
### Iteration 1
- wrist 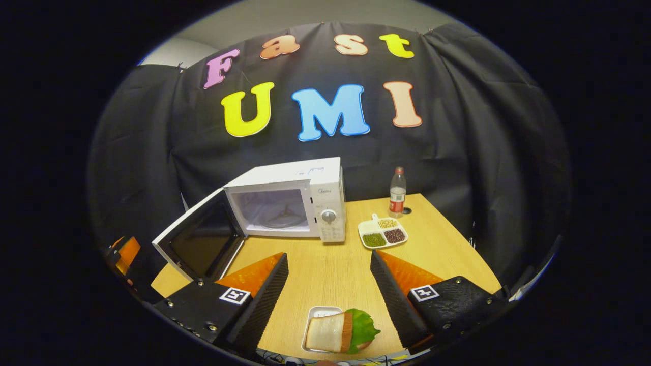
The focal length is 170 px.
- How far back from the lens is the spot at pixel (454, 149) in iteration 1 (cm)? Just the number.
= 67.0

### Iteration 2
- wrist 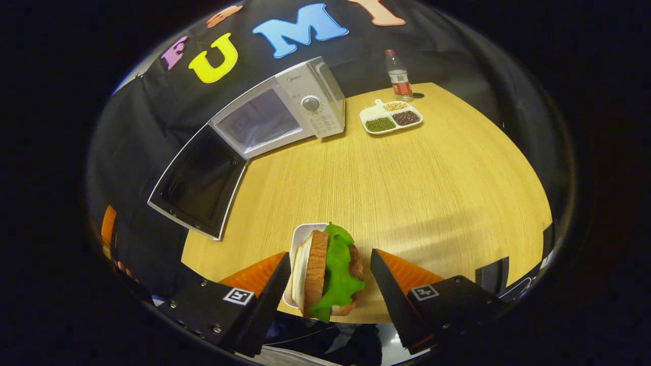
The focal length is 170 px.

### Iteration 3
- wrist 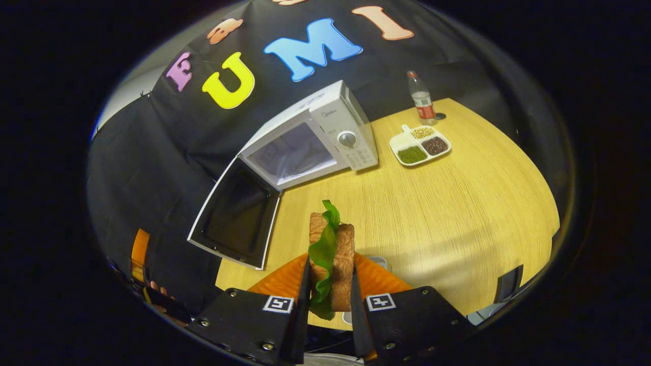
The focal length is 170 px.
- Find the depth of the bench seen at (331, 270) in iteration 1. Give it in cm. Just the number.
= 40.2

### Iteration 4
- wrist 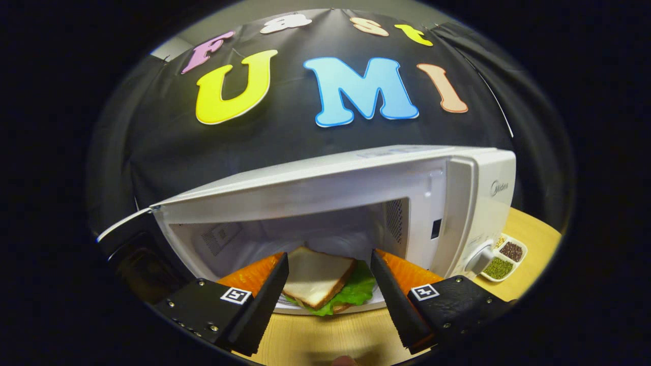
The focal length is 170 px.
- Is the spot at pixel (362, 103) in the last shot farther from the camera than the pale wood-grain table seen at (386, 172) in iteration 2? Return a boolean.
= True
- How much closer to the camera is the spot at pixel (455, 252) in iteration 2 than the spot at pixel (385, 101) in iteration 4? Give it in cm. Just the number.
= 25.1
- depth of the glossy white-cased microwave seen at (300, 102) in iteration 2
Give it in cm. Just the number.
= 33.7
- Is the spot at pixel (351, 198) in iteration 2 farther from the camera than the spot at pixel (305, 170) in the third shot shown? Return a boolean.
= False
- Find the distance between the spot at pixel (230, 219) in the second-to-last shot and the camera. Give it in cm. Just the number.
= 37.5
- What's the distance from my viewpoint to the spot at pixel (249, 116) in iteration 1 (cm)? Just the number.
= 68.8
